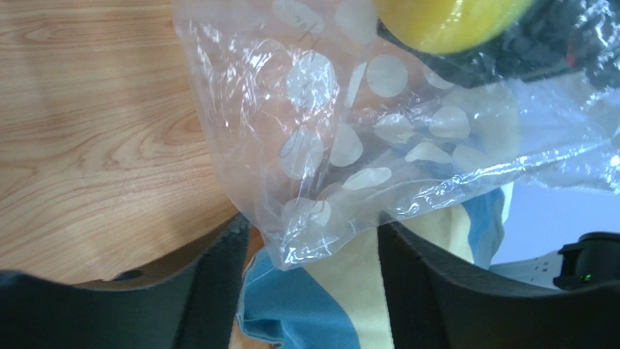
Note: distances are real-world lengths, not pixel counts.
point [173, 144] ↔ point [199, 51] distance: 2.6 inches
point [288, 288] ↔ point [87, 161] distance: 5.9 inches
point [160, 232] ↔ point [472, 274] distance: 8.1 inches
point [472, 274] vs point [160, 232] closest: Point [472, 274]
